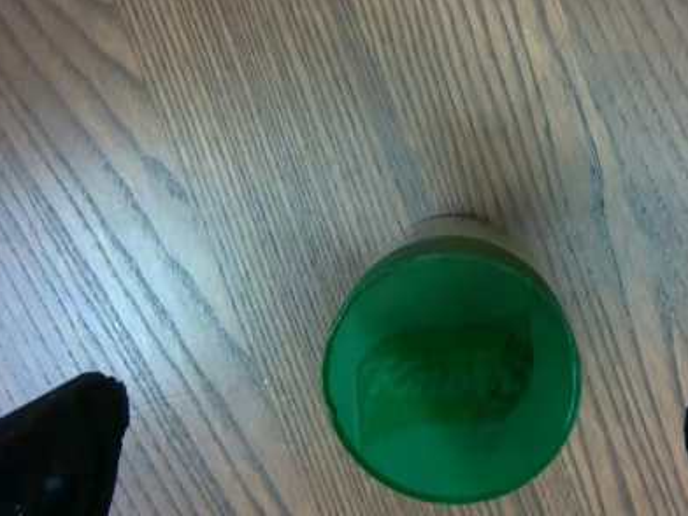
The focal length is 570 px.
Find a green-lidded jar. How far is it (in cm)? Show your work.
Location: (450, 355)
Edge pixels: (365, 275), (541, 469)
Size in the image = √((541 - 365)² + (469 - 275)²) = 262 px
True size ≈ 6.5 cm
Distance from the camera = focal length × true size / size in the image = 570 × 6.5 / 262 = 14.1 cm
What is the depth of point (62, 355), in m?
0.242
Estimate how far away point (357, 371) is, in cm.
14.2
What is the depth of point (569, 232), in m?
0.220
